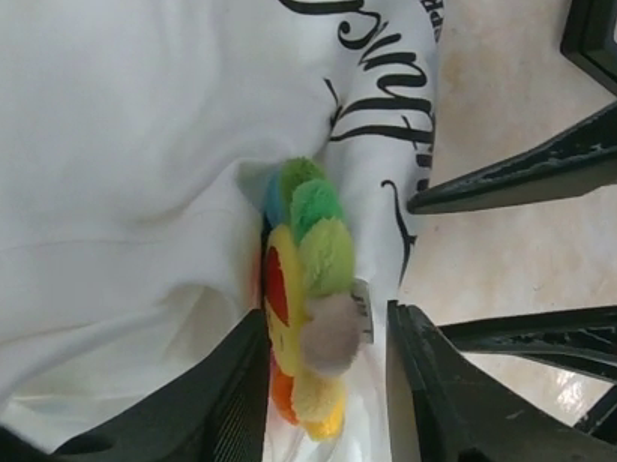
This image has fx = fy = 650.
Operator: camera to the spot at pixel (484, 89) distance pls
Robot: I'd estimate 271 mm.
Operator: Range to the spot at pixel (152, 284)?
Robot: Close to 162 mm.
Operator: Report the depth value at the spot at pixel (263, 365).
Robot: Around 123 mm.
